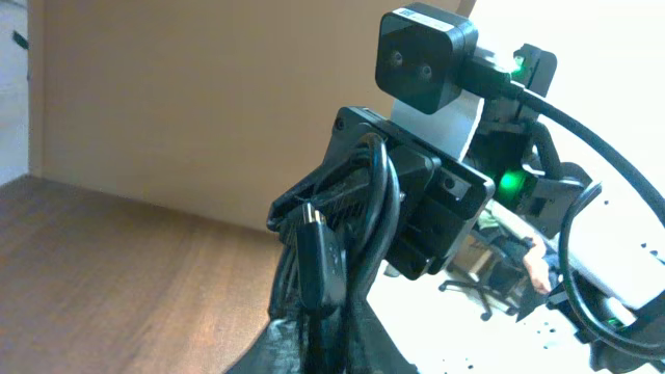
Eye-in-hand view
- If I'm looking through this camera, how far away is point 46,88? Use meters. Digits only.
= 0.743
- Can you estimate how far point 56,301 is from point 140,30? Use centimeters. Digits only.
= 54.7
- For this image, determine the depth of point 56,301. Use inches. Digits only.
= 21.0
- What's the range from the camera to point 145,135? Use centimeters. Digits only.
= 79.8
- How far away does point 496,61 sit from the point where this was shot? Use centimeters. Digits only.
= 16.1
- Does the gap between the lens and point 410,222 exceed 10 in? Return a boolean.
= False
